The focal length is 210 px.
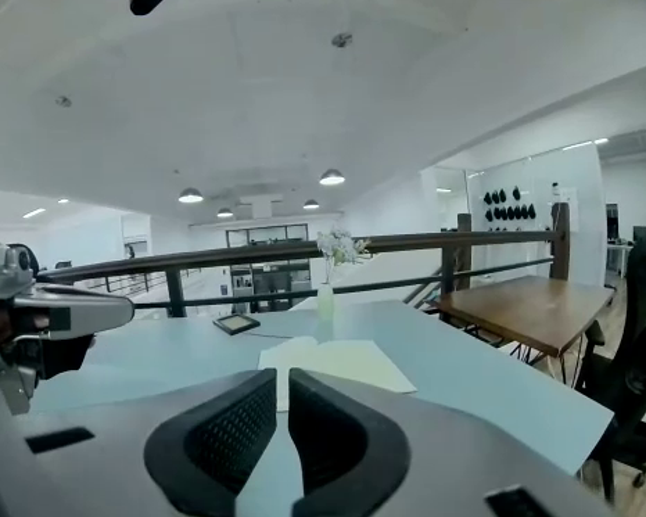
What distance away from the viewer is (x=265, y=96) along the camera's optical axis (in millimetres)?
2661

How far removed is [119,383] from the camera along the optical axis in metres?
0.284

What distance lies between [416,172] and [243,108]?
3089mm

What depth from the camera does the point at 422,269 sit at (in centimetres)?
253.8

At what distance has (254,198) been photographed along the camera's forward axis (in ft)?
18.715

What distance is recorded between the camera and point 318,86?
271.3 centimetres

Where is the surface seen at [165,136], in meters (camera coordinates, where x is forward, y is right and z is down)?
(2.605, -2.498, -2.094)

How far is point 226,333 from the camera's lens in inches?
23.08

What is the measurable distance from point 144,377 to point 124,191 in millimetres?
5075

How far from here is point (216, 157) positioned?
3752mm

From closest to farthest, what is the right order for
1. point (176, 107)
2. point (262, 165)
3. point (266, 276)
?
point (176, 107) < point (262, 165) < point (266, 276)

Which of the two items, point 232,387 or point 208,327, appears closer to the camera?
point 232,387

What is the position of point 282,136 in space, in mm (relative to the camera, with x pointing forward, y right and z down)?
(3768, -729, -2408)

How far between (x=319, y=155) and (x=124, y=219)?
534.9cm

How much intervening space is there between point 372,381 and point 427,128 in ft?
11.316

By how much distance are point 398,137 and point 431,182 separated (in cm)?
99.6

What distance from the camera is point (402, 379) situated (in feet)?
1.199

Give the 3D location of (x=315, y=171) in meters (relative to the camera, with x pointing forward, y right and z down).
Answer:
(5.273, -0.153, -2.264)

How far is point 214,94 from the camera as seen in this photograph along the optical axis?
2.300m

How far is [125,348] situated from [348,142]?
4953mm

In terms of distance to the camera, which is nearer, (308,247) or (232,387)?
(232,387)

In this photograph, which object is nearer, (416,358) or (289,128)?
(416,358)

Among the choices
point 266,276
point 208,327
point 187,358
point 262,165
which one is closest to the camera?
point 187,358
